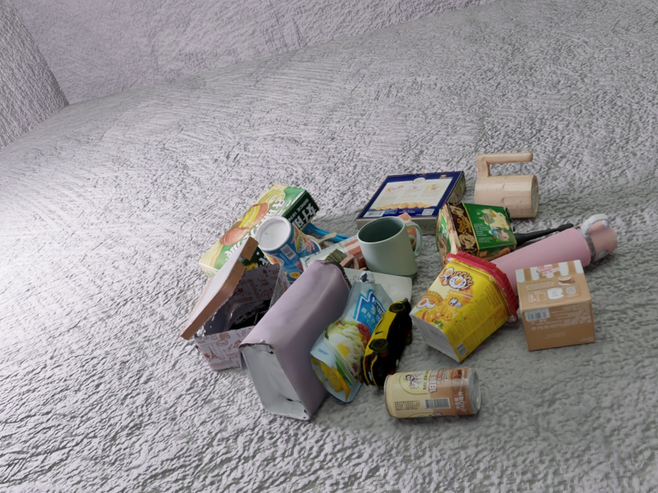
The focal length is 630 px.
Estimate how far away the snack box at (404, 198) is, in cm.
128.1
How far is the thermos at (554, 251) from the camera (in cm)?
97.5
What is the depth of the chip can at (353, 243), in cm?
114.5
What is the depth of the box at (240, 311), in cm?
104.4
